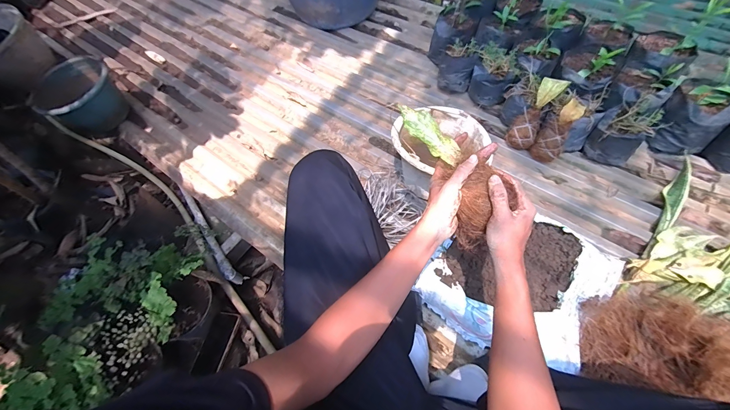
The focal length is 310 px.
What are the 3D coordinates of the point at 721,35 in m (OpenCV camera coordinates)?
(1.254, -0.597, 1.091)

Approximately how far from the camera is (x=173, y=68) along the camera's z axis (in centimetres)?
125.4

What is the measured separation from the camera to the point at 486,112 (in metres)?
1.045

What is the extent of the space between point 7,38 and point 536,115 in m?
1.771

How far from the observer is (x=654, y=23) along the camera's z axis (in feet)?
3.840

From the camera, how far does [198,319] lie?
0.702 meters

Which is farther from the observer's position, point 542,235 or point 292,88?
point 292,88

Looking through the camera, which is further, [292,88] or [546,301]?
[292,88]

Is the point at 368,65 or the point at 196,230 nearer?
the point at 196,230

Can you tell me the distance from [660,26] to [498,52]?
2.389 feet

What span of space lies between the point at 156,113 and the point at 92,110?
177 mm

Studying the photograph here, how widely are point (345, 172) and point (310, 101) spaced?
0.705 m

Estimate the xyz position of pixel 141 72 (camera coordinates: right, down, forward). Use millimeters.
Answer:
(-894, -530, 1240)

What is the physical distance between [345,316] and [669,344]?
59.3cm

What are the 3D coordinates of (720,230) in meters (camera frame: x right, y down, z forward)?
(0.890, 0.064, 0.777)

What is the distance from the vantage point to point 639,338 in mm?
572

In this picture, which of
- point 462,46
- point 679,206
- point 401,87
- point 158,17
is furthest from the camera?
point 158,17

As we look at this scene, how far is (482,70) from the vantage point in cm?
99.5

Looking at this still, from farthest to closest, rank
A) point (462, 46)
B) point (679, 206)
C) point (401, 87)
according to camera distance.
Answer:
point (401, 87)
point (462, 46)
point (679, 206)

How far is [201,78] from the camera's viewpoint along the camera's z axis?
1.223 metres

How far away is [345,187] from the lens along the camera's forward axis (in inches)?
19.96

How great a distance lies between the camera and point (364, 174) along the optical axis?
0.934 metres

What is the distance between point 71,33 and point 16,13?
0.261m
